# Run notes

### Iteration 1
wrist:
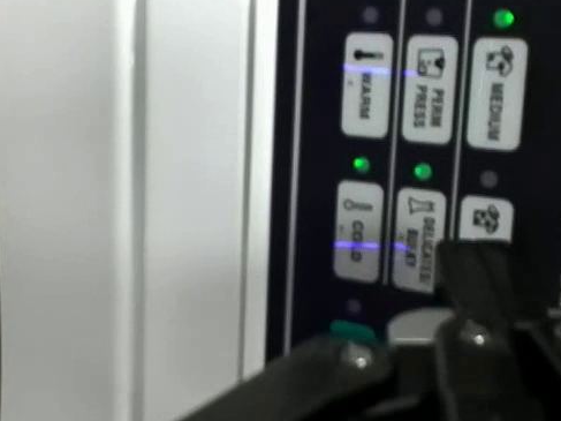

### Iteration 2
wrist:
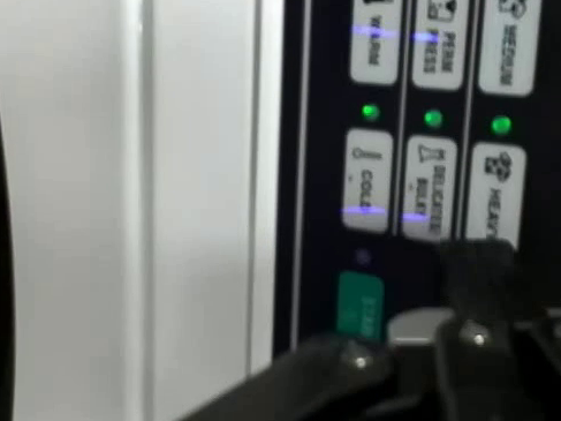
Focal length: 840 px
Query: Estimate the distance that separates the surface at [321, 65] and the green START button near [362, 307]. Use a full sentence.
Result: The estimated distance from the green START button near [362, 307] to the surface at [321, 65] is 62 mm.
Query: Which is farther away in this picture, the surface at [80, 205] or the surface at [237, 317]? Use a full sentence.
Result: Depth comparison of the surface at [80, 205] and the surface at [237, 317]: the farther is the surface at [80, 205].
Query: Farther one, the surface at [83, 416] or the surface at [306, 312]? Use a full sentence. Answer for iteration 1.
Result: Of the pair the surface at [83, 416] and the surface at [306, 312], the one farther out is the surface at [83, 416].
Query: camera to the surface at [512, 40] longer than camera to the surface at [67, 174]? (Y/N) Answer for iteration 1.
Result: N
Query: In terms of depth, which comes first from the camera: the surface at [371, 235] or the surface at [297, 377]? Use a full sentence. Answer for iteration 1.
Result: Between the surface at [297, 377] and the surface at [371, 235], the nearer to the camera turns out to be the surface at [297, 377].
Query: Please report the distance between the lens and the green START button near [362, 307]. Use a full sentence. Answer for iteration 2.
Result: In camera coordinates, the green START button near [362, 307] has a depth of 215 mm.
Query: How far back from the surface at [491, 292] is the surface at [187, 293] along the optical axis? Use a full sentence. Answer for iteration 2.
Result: How much farther the surface at [187, 293] is than the surface at [491, 292] from the camera: 108 mm.
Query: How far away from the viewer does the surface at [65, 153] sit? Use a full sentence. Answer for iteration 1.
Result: The surface at [65, 153] sits 274 mm from the camera.
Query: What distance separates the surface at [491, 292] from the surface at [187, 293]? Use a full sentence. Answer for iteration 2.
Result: The real-world distance between the surface at [491, 292] and the surface at [187, 293] is approximately 126 mm.
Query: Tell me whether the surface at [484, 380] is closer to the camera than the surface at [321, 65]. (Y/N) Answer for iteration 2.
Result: Y
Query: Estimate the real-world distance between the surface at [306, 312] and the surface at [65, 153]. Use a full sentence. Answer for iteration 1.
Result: The vector from the surface at [306, 312] to the surface at [65, 153] has a length of 101 mm.
